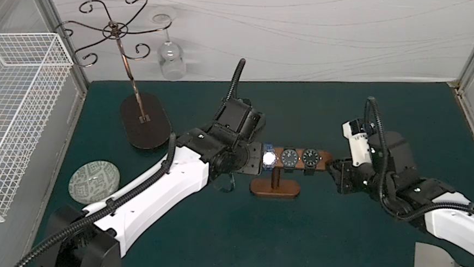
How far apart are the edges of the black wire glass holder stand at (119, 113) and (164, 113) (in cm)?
12.7
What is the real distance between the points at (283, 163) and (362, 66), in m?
0.490
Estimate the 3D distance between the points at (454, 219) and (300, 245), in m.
0.419
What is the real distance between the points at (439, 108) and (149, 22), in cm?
85.6
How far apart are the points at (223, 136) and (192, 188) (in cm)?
12.2
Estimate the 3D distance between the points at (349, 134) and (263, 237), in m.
0.326
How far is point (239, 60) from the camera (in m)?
0.697
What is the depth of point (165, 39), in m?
0.963
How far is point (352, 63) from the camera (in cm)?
120.6
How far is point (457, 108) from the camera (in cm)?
119.8
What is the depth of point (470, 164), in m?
1.097
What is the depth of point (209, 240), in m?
0.921
